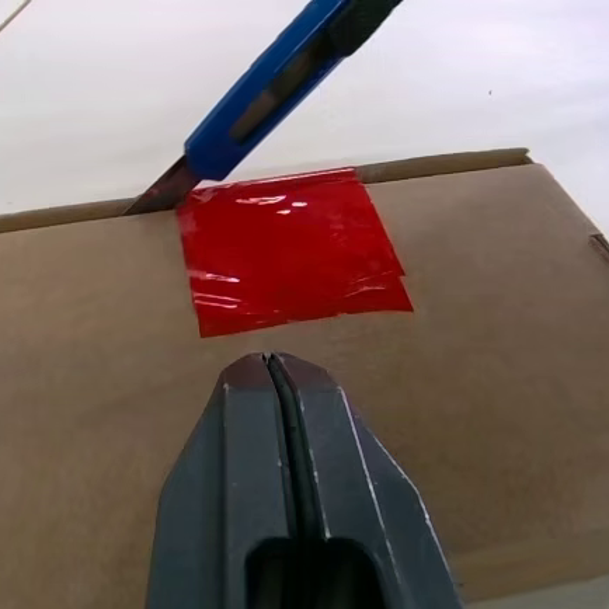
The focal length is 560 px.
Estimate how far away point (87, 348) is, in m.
0.113
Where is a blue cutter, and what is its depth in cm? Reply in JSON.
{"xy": [330, 28], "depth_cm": 11.6}
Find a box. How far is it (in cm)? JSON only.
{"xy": [519, 393], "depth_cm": 10.5}
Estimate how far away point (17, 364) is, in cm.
11.0
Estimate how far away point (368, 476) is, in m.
0.063
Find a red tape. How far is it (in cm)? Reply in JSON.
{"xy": [292, 249], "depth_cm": 12.7}
